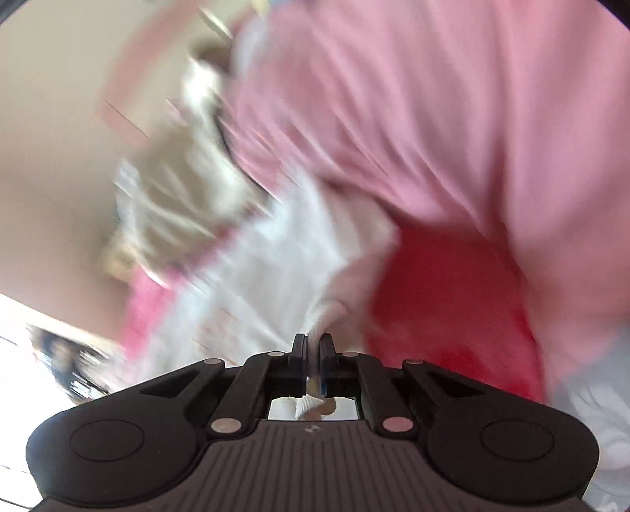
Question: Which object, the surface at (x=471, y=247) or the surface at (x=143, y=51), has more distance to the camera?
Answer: The surface at (x=143, y=51).

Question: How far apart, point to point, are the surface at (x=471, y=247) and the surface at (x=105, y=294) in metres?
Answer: 1.933 m.

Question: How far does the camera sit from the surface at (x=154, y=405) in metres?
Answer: 0.058 m.

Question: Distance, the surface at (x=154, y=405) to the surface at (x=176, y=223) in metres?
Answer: 0.583 m.

